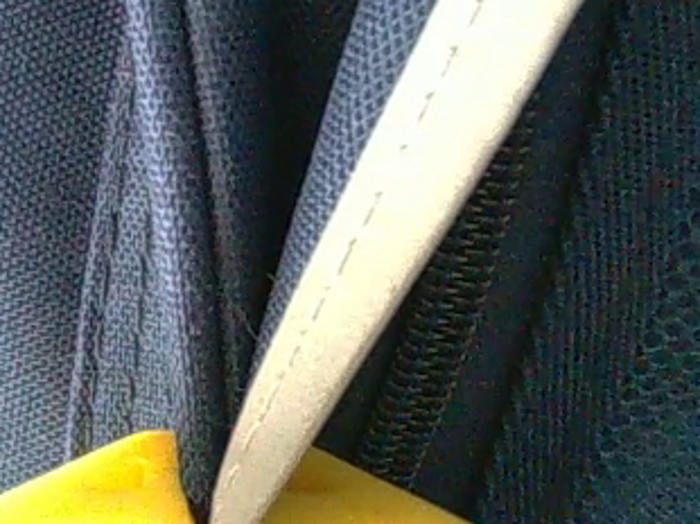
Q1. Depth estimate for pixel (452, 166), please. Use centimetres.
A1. 6.2 cm

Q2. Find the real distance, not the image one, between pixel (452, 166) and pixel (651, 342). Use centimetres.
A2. 4.6 cm

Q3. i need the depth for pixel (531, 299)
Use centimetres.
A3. 9.6 cm

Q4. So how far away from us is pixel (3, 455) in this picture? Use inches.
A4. 4.0 in

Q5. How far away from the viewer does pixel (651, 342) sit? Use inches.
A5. 3.9 in

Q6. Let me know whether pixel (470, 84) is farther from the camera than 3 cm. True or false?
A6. true

